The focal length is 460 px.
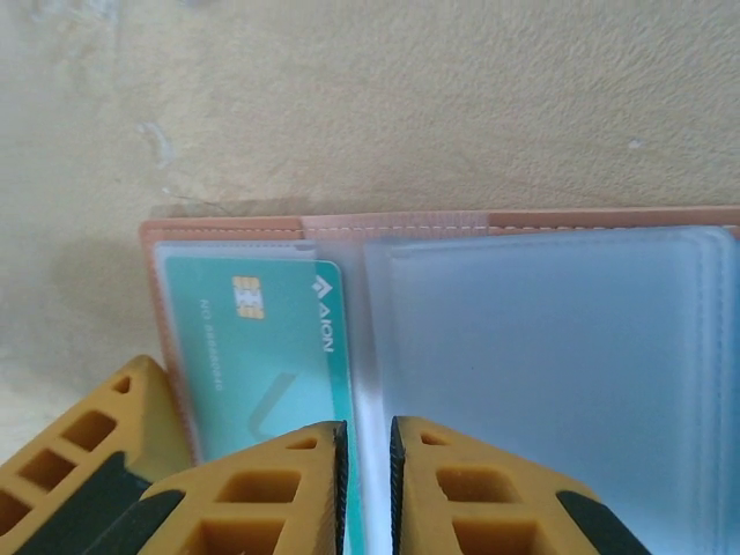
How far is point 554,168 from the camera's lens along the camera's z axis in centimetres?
8.4

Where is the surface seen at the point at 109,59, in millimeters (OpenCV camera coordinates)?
(-73, -61, 128)

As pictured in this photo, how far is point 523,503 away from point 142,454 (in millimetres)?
88

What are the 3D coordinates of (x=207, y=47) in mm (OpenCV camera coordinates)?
(-40, -56, 112)

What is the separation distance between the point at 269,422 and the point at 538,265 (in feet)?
0.27

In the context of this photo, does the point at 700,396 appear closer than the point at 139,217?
Yes

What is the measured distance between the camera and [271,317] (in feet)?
0.37

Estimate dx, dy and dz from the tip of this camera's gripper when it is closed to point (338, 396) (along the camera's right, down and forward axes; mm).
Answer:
(-8, -4, 17)

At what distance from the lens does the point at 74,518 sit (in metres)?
0.09

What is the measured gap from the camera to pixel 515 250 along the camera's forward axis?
8.9cm

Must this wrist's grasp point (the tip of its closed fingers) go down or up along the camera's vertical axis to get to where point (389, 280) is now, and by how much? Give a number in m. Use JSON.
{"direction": "up", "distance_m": 0.033}

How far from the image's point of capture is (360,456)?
4.52 inches

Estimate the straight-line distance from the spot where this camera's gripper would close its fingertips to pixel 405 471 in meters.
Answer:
0.03

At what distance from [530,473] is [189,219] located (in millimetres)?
108

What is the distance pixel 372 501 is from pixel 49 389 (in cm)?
16.1

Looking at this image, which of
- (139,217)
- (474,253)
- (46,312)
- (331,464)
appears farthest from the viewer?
(46,312)

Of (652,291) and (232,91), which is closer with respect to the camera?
(652,291)

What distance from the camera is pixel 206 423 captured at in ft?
0.45

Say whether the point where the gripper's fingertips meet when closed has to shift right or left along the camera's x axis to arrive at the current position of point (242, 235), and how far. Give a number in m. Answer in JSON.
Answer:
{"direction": "left", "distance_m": 0.034}

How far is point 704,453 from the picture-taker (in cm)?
8.1

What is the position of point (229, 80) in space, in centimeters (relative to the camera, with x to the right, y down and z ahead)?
(-3.4, -4.8, 11.2)

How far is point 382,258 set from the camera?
10.3 centimetres

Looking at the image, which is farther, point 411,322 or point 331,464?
point 411,322

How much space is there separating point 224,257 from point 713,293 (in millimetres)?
102

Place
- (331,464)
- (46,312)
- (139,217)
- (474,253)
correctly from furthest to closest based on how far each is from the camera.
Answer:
(46,312) → (139,217) → (474,253) → (331,464)

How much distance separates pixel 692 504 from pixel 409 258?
0.07 metres

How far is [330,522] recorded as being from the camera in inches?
2.73
